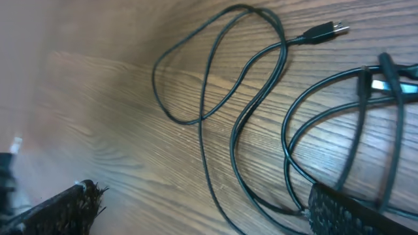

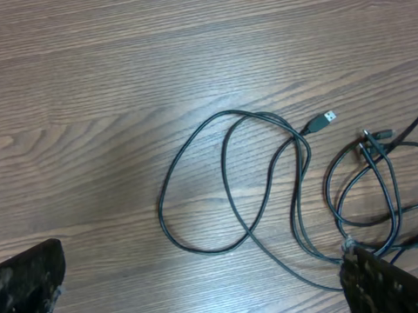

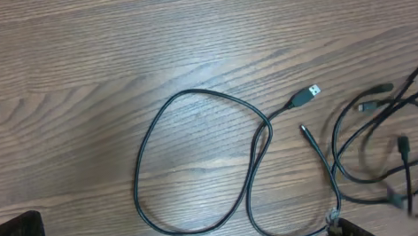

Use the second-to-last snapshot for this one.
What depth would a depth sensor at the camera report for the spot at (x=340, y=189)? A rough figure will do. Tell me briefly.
Around 38cm.
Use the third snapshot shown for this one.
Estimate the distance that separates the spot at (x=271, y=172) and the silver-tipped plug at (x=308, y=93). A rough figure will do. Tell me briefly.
Around 11cm.
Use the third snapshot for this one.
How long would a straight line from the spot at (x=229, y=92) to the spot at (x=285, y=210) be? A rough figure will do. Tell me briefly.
Approximately 17cm.
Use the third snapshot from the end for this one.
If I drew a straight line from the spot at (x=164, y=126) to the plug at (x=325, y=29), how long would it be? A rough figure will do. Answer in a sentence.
They're about 24cm apart.
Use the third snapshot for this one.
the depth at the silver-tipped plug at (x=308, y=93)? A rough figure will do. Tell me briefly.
About 37cm.
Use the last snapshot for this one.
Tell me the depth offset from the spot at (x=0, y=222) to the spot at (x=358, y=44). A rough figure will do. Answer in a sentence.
The spot at (x=358, y=44) is 7cm farther back.
